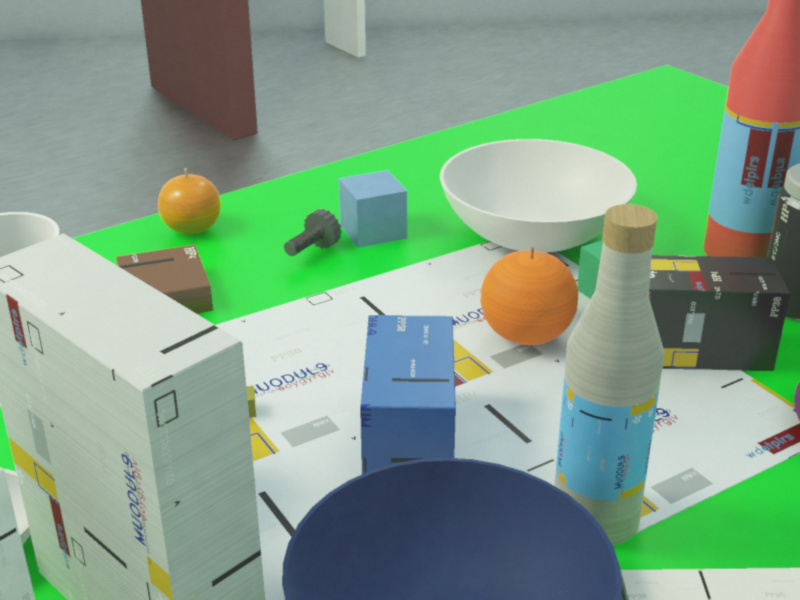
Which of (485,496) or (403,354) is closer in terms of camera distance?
(485,496)

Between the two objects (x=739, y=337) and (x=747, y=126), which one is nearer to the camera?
(x=739, y=337)

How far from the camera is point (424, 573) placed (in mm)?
713

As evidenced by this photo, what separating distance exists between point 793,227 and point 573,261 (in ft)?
0.706

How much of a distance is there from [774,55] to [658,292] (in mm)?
253

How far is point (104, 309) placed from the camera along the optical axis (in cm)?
56.8

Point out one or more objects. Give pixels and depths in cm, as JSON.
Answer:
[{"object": "cube", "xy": [373, 208], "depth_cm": 108.7}]

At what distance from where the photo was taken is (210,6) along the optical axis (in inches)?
115.46

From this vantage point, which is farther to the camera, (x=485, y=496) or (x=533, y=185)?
(x=533, y=185)

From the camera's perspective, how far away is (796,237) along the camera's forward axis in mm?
943

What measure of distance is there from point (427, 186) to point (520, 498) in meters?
0.571

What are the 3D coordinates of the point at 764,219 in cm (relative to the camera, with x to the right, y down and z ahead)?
(33.9, -7.5, 103.5)

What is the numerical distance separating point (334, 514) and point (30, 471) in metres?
0.185

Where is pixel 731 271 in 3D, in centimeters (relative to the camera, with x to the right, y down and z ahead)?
(27.0, -2.3, 90.6)

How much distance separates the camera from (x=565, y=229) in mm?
1025

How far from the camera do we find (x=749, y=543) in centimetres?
74.6

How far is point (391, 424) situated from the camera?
2.495ft

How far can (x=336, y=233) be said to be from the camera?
1086 millimetres
